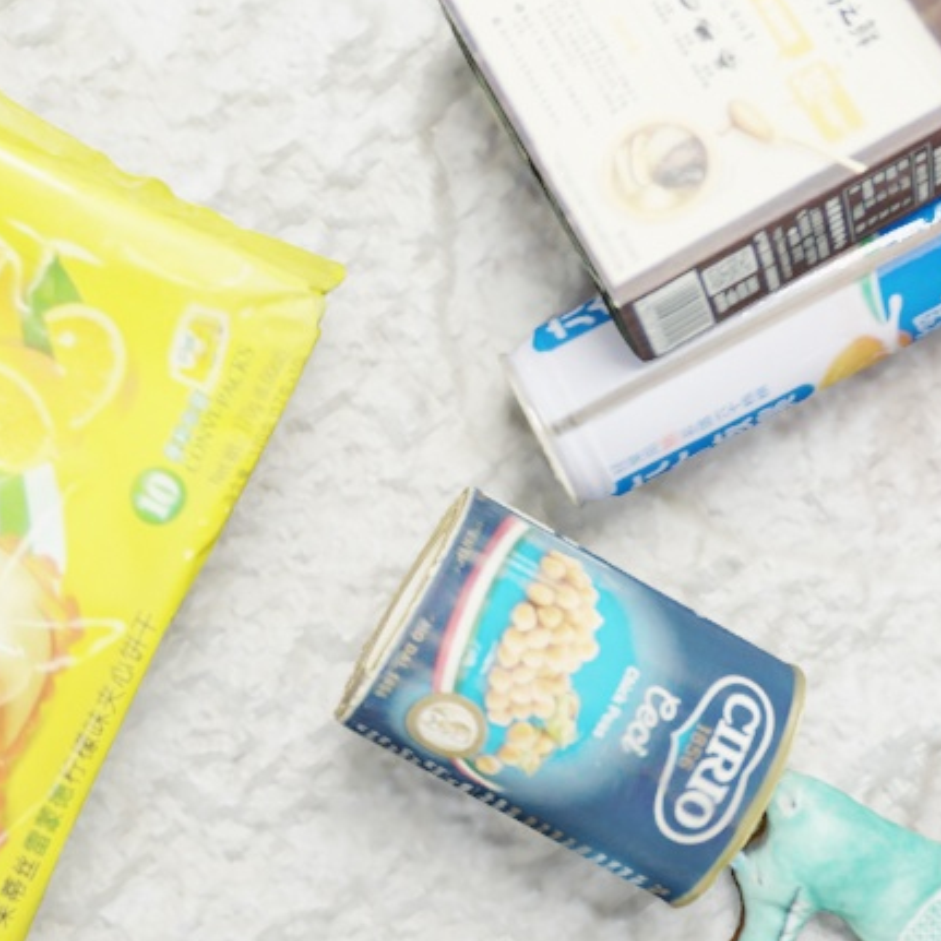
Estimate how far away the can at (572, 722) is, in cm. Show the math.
Opposite edges: (390, 606), (766, 811)
Real size: about 11.9 cm
Apparent size = sqrt((766 - 390)^2 + (811 - 606)^2) = 428 px
Focal length: about 2000 px
Distance from the camera = focal length * real size / apparent size = 2000 * 11.9 / 428 = 55.6 cm
